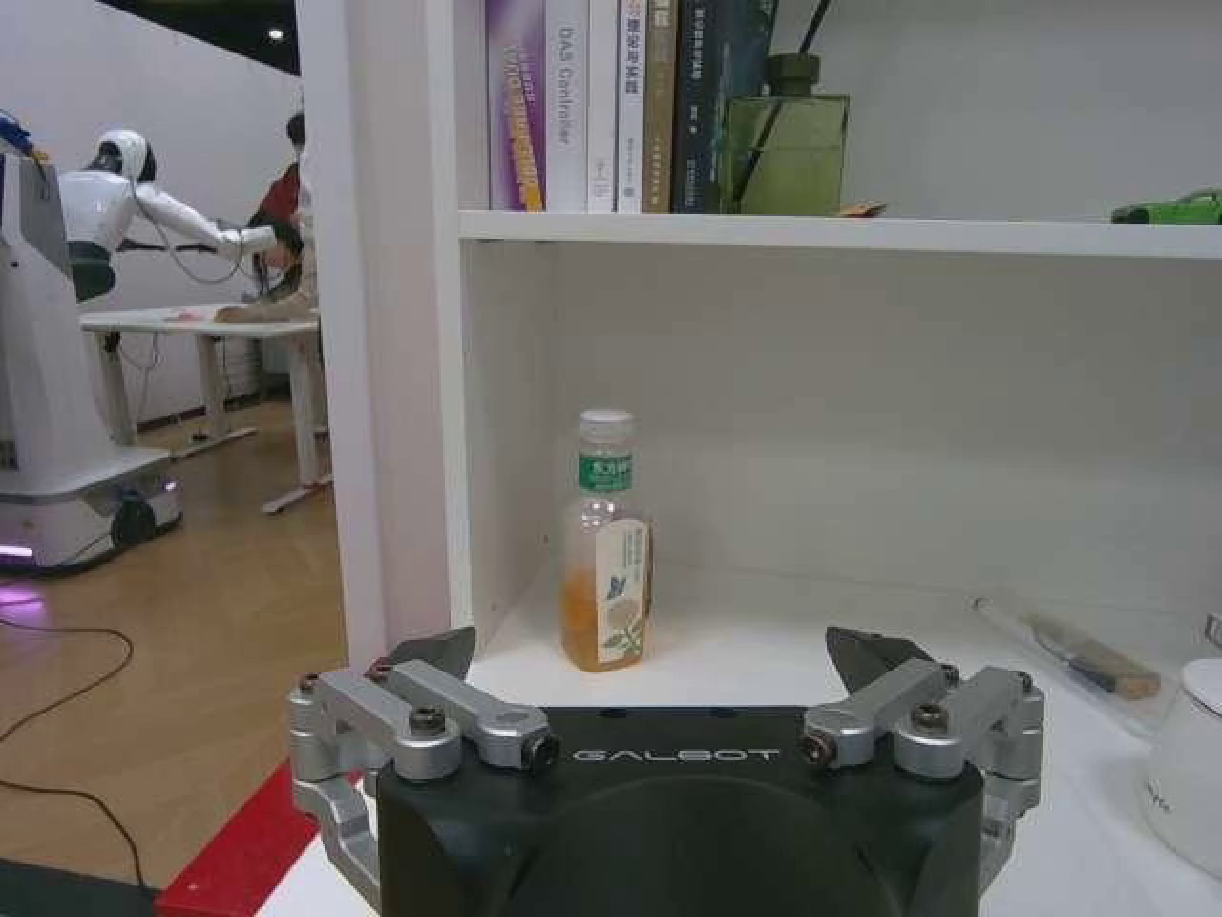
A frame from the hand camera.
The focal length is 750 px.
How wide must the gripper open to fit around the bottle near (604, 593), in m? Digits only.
0.068
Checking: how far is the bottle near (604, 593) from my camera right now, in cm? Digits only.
57.3
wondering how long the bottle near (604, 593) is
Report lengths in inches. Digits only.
8.1
